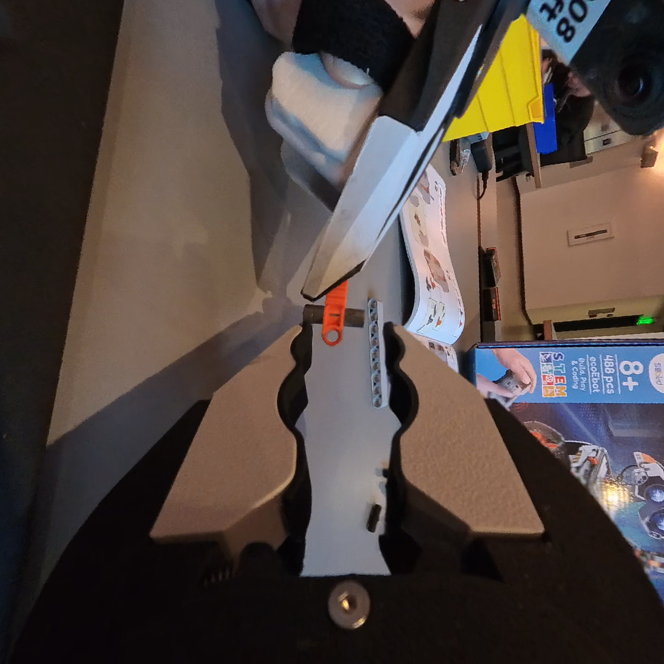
I need to know which of the pin @ (355,316) and the kit box @ (610,483) is farther from the camera.
the kit box

The spot at pixel (483,9): less than 20 centimetres from camera?
yep

Need depth of the spot at pixel (429,411) from the camera. [cm]
8.7 centimetres

i need the depth for the spot at pixel (5,172)
[cm]
7.8 centimetres

Find the difference in distance from the camera, the spot at pixel (326,358) versus the spot at pixel (298,377). [cm]
8.9 centimetres

In the actual world, the kit box @ (610,483) is how far from the spot at pixel (298,377), in cm?
38.9 centimetres

How far back from the lens is the spot at pixel (159,276), in cm?
12.3 centimetres

Depth to the spot at pixel (616,39), please. [cm]
14.0 centimetres

